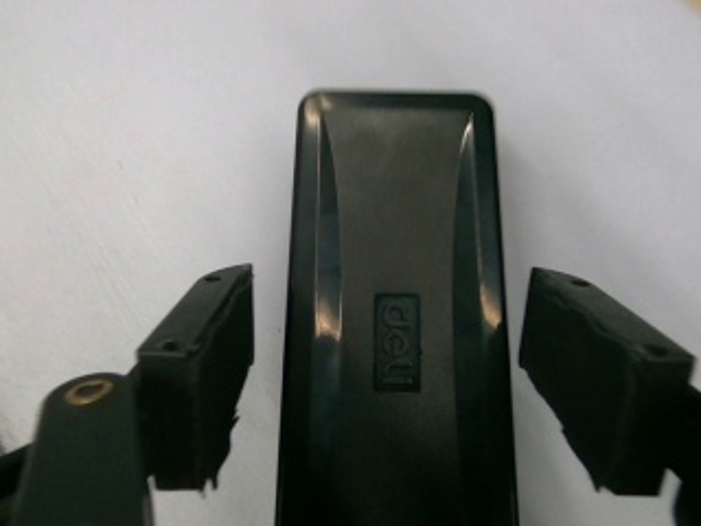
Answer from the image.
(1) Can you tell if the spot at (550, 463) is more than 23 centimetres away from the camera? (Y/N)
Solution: N
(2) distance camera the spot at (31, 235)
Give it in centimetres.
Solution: Maybe 14.0 centimetres.
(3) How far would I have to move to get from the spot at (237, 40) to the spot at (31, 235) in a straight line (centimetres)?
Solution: Roughly 8.9 centimetres in a straight line.
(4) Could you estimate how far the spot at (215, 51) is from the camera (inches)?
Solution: Estimated at 6.1 inches.
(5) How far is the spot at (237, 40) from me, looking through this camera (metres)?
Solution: It's 0.156 metres away.
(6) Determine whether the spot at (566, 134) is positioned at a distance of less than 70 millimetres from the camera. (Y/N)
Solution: N
